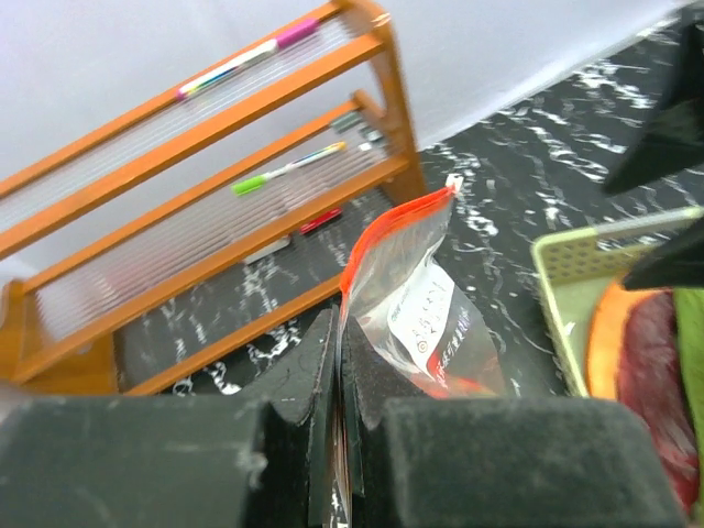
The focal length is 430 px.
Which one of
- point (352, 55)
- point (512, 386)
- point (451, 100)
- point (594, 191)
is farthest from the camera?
point (451, 100)

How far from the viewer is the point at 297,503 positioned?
59 mm

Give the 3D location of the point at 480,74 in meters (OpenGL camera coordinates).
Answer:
(0.207, 0.293, -0.650)

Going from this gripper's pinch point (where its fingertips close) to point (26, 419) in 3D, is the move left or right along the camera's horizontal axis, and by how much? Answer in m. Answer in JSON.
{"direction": "left", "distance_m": 0.022}

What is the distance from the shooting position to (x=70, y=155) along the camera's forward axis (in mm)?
388

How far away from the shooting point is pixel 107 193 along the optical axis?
340mm

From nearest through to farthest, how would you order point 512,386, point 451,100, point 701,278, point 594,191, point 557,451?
point 557,451, point 701,278, point 512,386, point 594,191, point 451,100

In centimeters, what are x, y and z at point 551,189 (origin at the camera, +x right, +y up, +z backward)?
(27.6, 10.3, -57.0)

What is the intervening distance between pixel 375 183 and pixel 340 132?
0.330 ft

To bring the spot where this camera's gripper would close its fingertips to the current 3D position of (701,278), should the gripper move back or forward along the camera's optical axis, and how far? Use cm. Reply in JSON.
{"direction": "forward", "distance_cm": 9.2}

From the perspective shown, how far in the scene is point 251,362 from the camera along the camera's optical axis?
21.95 inches

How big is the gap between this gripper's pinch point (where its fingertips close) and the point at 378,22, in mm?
287

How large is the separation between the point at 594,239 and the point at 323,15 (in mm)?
342

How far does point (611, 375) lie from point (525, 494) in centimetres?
45.2

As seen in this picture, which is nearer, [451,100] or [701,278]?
[701,278]

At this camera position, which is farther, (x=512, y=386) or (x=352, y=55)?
(x=512, y=386)

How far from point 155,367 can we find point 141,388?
4.3cm

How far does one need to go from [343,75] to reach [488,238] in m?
0.291

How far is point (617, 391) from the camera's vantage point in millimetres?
395

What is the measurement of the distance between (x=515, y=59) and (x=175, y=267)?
58.0 centimetres

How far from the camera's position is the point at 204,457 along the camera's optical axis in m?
0.030

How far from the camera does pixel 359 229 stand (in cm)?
62.7

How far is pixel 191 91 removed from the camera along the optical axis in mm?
387

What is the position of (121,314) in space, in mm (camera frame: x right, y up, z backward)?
(-232, -49, -447)

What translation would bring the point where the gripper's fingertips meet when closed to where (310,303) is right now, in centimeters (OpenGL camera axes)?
(-4.1, -2.7, -40.6)

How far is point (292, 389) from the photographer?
81 mm
